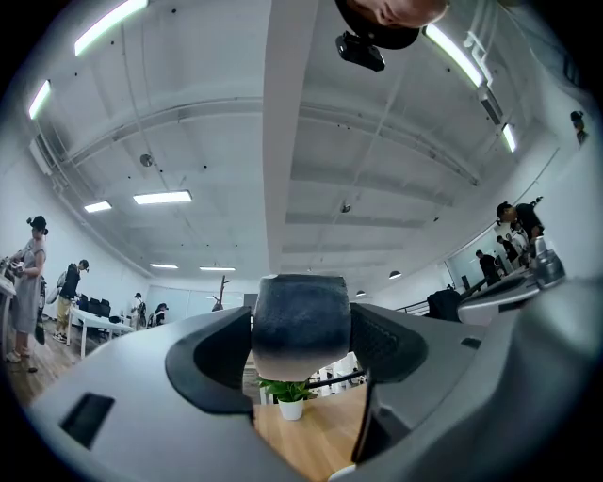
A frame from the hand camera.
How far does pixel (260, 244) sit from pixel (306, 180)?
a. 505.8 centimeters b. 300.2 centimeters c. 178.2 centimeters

b.

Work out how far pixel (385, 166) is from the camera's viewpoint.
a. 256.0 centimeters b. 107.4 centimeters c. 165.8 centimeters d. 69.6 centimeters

a.

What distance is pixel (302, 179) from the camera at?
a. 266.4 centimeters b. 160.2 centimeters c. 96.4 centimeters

a.

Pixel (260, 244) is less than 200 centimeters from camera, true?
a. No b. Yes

a.

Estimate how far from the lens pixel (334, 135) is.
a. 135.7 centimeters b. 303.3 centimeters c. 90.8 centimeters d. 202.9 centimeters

d.

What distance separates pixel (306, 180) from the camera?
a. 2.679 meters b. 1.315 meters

a.

